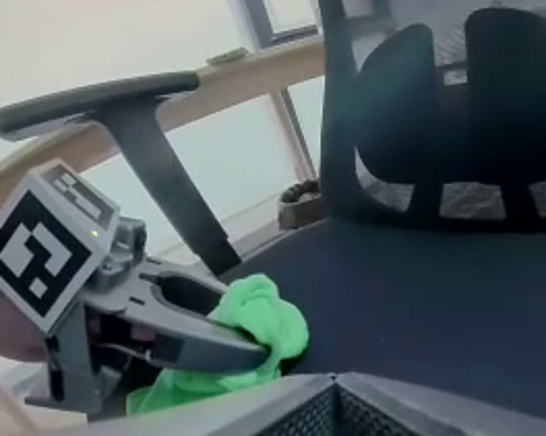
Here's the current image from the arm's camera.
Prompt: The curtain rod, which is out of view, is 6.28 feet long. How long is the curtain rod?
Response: 6.28 feet

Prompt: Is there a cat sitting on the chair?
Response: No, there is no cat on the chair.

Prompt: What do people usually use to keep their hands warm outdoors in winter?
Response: Gloves or mittens

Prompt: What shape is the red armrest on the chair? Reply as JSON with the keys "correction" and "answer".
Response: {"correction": "The armrest is not red; it is dark grey or black.", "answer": "T-shaped, with a long pad on top of a post"}

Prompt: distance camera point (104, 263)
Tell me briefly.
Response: Judging by eye, point (104, 263) is 7.2 in from the camera.

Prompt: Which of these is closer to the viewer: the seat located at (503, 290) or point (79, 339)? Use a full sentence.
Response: Out of the seat located at (503, 290) and point (79, 339), closest to the camera is point (79, 339).

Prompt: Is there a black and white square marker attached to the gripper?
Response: Yes, there is.

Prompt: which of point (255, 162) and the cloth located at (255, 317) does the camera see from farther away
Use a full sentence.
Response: As for point (255, 162) and the cloth located at (255, 317), the farther away is point (255, 162).

